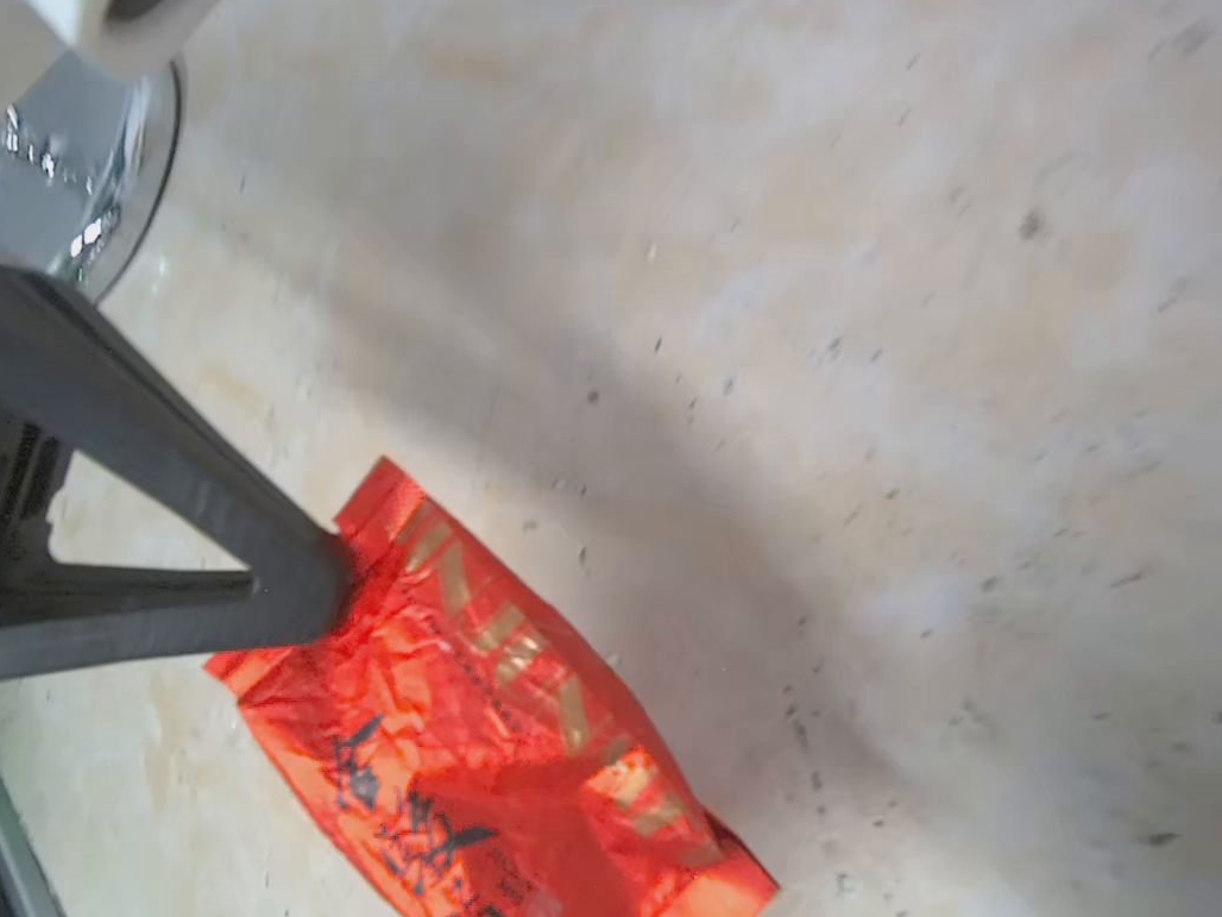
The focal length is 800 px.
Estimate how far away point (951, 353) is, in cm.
16.9
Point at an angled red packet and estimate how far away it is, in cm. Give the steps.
Location: (463, 746)
Edge pixels: (368, 877), (601, 660)
Size in pixels = √((601 − 368)² + (877 − 660)²) = 318 px
True size ≈ 5.0 cm
Depth = focal length × true size ÷ size in pixels = 800 × 5.0 ÷ 318 = 12.6 cm
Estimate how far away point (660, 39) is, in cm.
22.8
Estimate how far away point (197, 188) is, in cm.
35.8
